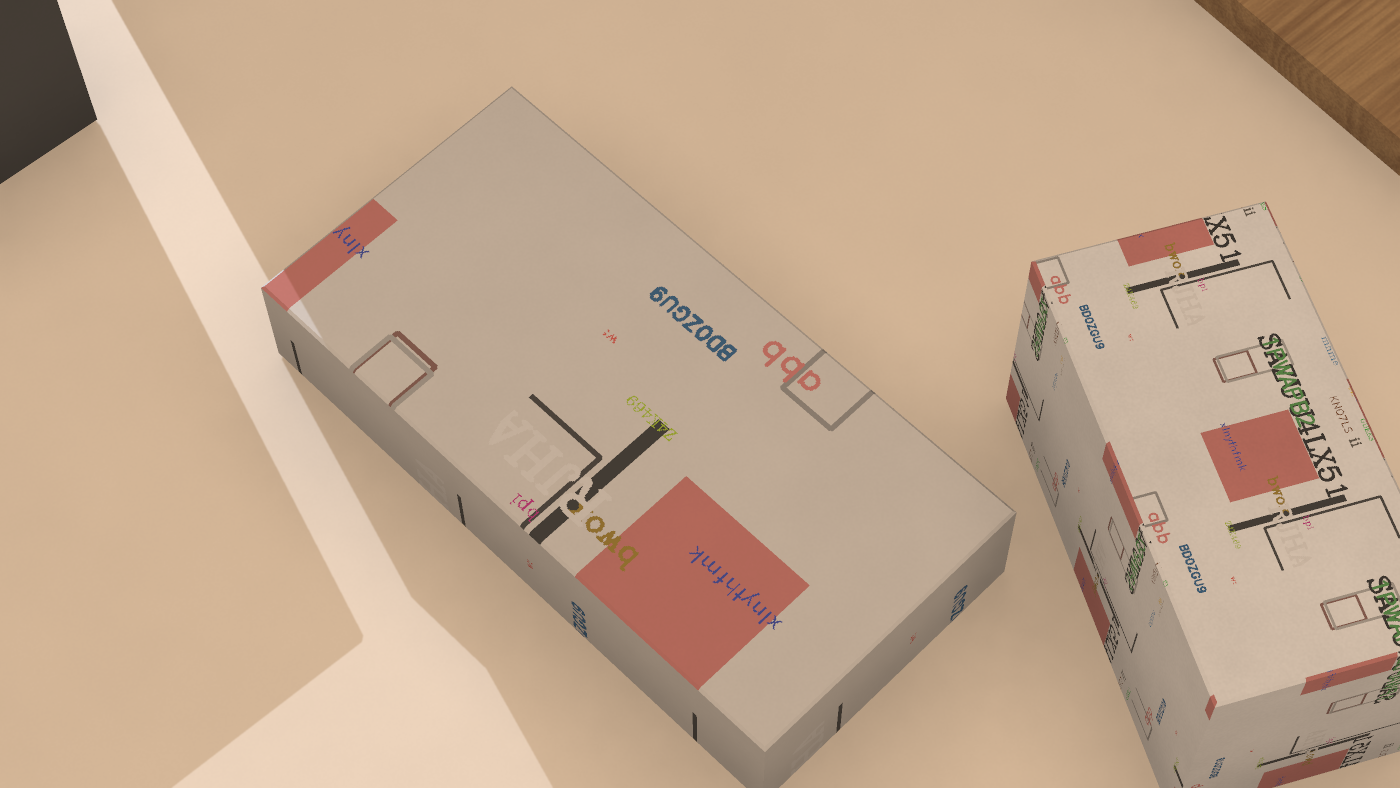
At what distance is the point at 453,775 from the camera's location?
0.715m

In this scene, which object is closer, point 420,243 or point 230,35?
point 420,243

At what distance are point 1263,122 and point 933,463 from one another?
0.554 feet

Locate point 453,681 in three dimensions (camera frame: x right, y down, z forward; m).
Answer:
(-0.064, 0.074, 0.727)

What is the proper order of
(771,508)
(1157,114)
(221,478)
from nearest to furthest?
(771,508) → (221,478) → (1157,114)

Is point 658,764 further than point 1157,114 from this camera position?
No

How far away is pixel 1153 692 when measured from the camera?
694 mm

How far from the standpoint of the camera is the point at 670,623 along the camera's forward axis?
0.695 m

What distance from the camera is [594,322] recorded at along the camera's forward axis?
2.418 feet

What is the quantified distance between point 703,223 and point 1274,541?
0.670ft

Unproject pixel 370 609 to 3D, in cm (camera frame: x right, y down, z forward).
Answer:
(-8.6, 5.6, 73.7)

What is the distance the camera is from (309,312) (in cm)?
73.9

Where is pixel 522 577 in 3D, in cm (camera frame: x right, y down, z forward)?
(-4.7, 4.8, 73.9)

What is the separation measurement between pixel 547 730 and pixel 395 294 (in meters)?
0.121

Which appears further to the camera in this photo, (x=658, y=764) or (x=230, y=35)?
(x=230, y=35)

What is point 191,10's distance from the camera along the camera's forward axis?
83.1 centimetres

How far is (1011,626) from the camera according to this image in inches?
28.90

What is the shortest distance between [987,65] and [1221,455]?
186 millimetres

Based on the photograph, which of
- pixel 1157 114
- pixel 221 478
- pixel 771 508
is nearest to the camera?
pixel 771 508

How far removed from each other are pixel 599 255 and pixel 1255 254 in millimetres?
171

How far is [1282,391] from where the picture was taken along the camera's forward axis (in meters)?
0.685

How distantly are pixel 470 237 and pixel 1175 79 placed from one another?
0.709 feet

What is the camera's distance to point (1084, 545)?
724 mm
